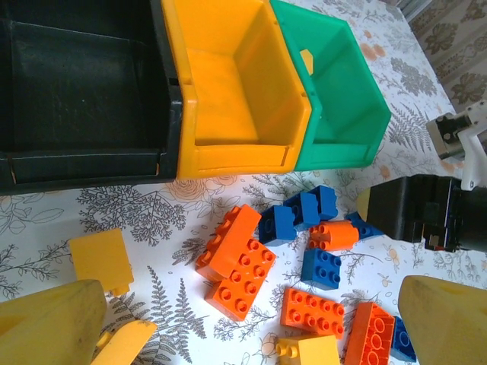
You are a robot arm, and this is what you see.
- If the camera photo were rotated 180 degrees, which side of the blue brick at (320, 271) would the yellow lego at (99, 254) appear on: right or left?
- right
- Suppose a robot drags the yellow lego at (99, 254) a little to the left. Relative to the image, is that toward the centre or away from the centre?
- away from the centre
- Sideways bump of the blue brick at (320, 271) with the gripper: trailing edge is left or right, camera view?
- left
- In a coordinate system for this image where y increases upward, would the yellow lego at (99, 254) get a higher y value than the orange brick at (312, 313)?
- yes
